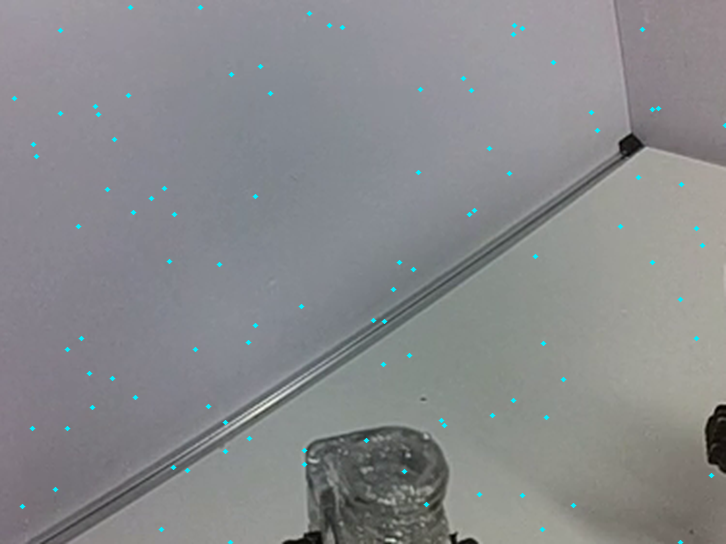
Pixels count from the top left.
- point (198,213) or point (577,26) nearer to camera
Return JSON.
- {"answer": "point (198,213)"}
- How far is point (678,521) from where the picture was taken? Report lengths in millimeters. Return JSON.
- {"answer_mm": 388}
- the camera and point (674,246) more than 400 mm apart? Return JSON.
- {"answer": true}
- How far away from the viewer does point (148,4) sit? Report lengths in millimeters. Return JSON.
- {"answer_mm": 470}
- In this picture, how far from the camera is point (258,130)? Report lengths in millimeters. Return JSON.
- {"answer_mm": 559}
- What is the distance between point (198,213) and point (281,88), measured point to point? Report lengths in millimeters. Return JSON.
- {"answer_mm": 131}
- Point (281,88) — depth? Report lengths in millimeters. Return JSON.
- {"answer_mm": 558}
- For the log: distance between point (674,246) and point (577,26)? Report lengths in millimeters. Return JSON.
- {"answer_mm": 298}
